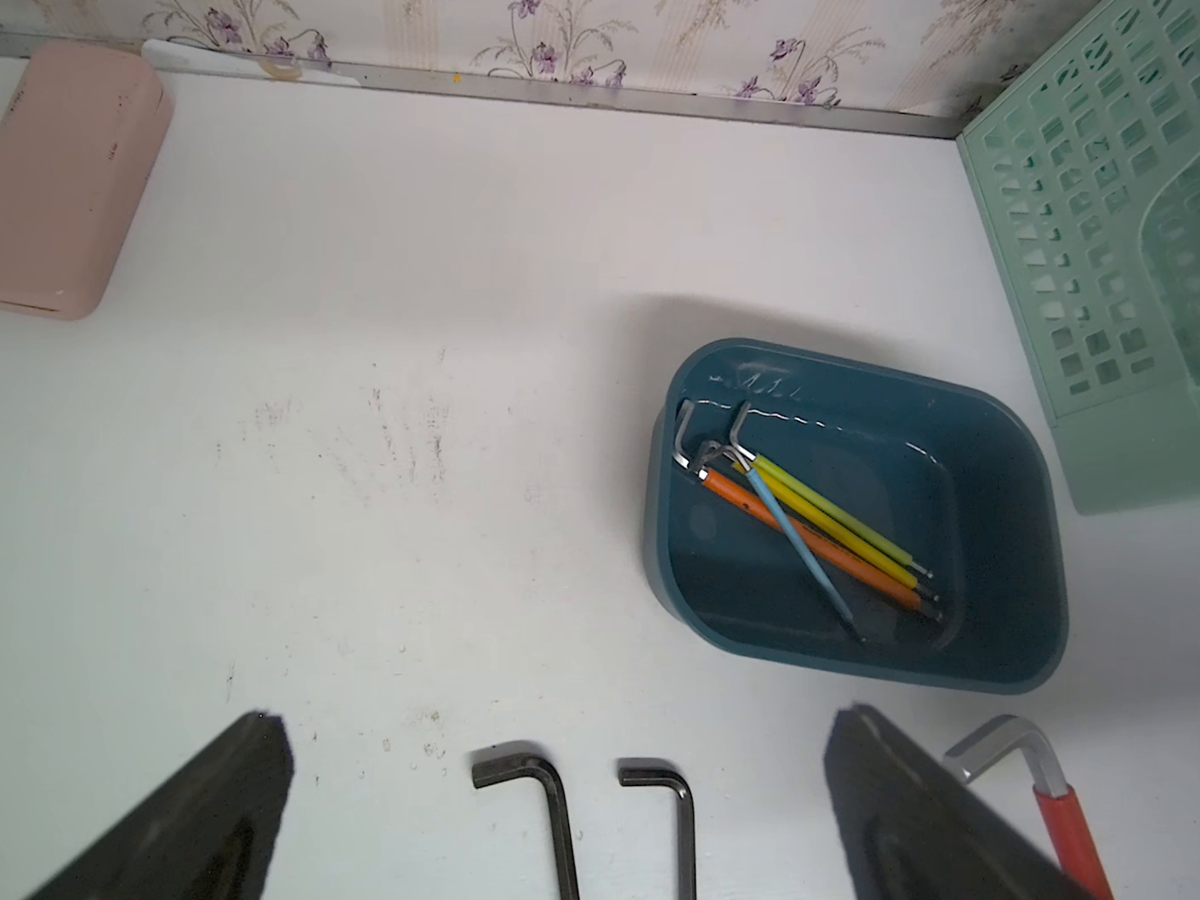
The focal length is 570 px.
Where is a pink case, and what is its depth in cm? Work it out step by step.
Location: (30, 257)
Endpoints: (9, 308), (112, 50)
Apparent size = sqrt((112 - 9)^2 + (308 - 50)^2) = 278 px
Actual size ≈ 16.5 cm
Distance = focal length * actual size / apparent size = 570 * 16.5 / 278 = 33.8 cm
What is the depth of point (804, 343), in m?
0.425
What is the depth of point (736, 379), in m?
0.368
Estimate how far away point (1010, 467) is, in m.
0.361
